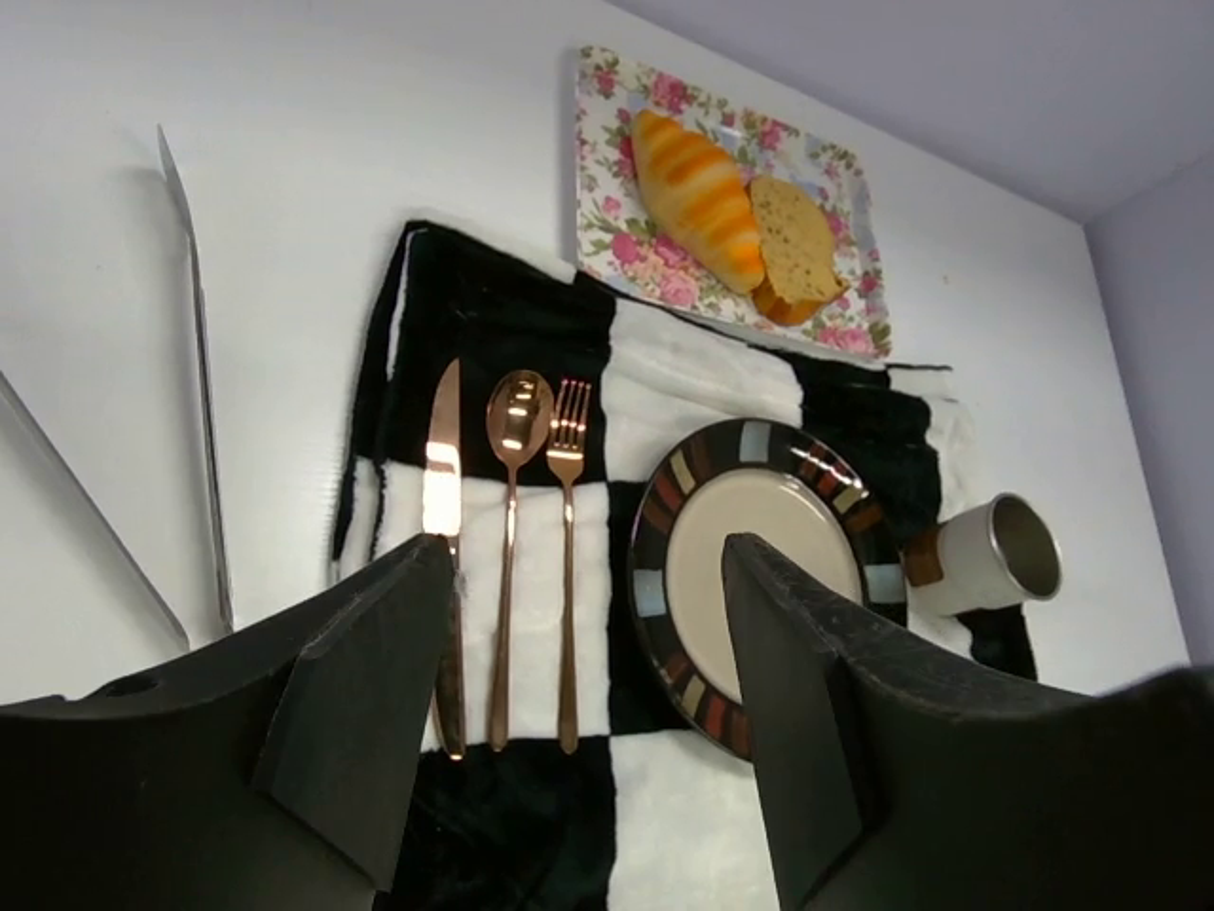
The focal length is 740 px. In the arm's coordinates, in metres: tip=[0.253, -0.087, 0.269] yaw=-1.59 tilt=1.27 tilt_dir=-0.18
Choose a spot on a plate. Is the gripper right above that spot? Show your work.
Plate: at (621, 247)
Going straight down, the gripper lands at: (367, 658)
Error right in the image ≈ 0.146 m
Error up in the image ≈ 0.289 m
Image right, in the arm's axes = (cos(yaw), sin(yaw)) = (cos(-1.59), sin(-1.59)) = (-0.019, -1.000)
Image up, in the arm's axes = (-sin(yaw), cos(yaw)) = (1.000, -0.019)
Move = error right × image right + error up × image up = 0.146 × (-0.019, -1.000) + 0.289 × (1.000, -0.019) = (0.286, -0.151) m
Target = tip + move = (0.253, -0.087) + (0.286, -0.151) = (0.539, -0.238) m
Distance to move = √(0.286² + (-0.151)²) = 0.323 m
Lined up (within 0.02 m)? 0.323 ≥ 0.02, so no
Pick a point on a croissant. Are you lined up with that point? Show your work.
Croissant: at (693, 194)
Going straight down, the gripper lands at: (367, 658)
Error right in the image ≈ 0.185 m
Error up in the image ≈ 0.322 m
Image right, in the arm's axes = (cos(yaw), sin(yaw)) = (cos(-1.59), sin(-1.59)) = (-0.019, -1.000)
Image up, in the arm's axes = (-sin(yaw), cos(yaw)) = (1.000, -0.019)
Move = error right × image right + error up × image up = 0.185 × (-0.019, -1.000) + 0.322 × (1.000, -0.019) = (0.318, -0.191) m
Target = tip + move = (0.253, -0.087) + (0.318, -0.191) = (0.571, -0.278) m
Distance to move = √(0.318² + (-0.191)²) = 0.371 m
Lined up (within 0.02 m)? 0.371 ≥ 0.02, so no
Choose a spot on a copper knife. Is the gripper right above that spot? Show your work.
Copper knife: at (441, 483)
Going straight down, the gripper lands at: (367, 658)
Error right in the image ≈ 0.028 m
Error up in the image ≈ 0.093 m
Image right, in the arm's axes = (cos(yaw), sin(yaw)) = (cos(-1.59), sin(-1.59)) = (-0.019, -1.000)
Image up, in the arm's axes = (-sin(yaw), cos(yaw)) = (1.000, -0.019)
Move = error right × image right + error up × image up = 0.028 × (-0.019, -1.000) + 0.093 × (1.000, -0.019) = (0.092, -0.030) m
Target = tip + move = (0.253, -0.087) + (0.092, -0.030) = (0.345, -0.117) m
Distance to move = √(0.092² + (-0.030)²) = 0.097 m
Lined up (within 0.02 m)? 0.097 ≥ 0.02, so no
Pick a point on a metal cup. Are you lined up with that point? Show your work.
Metal cup: at (993, 558)
Going straight down, the gripper lands at: (367, 658)
Error right in the image ≈ 0.384 m
Error up in the image ≈ 0.070 m
Image right, in the arm's axes = (cos(yaw), sin(yaw)) = (cos(-1.59), sin(-1.59)) = (-0.019, -1.000)
Image up, in the arm's axes = (-sin(yaw), cos(yaw)) = (1.000, -0.019)
Move = error right × image right + error up × image up = 0.384 × (-0.019, -1.000) + 0.070 × (1.000, -0.019) = (0.063, -0.385) m
Target = tip + move = (0.253, -0.087) + (0.063, -0.385) = (0.316, -0.472) m
Distance to move = √(0.063² + (-0.385)²) = 0.390 m
Lined up (within 0.02 m)? 0.390 ≥ 0.02, so no
